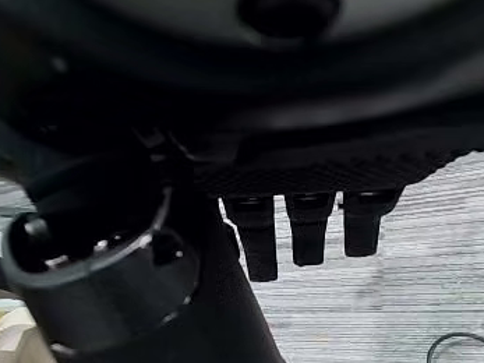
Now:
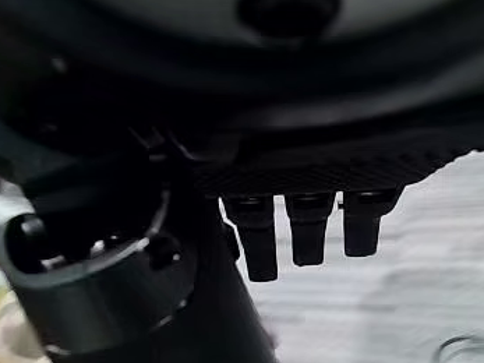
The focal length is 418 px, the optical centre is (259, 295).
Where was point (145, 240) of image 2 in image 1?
on the gripper
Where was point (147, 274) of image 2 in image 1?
on the gripper
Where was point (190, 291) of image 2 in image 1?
on the gripper
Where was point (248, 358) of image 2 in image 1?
on the gripper
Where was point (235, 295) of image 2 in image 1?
on the gripper
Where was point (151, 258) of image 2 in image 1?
on the gripper
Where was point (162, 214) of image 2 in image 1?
on the gripper
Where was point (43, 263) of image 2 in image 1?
on the gripper
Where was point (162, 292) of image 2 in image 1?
on the gripper
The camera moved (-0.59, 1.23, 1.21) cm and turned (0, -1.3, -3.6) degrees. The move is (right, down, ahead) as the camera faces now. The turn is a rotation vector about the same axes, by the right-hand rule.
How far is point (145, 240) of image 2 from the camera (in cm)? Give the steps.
In image 1: it moves with the camera, so can't triangulate
Depth by eye ≈ 6.2 cm
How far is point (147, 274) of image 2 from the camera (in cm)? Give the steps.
In image 1: it moves with the camera, so can't triangulate
Depth by eye ≈ 6.3 cm
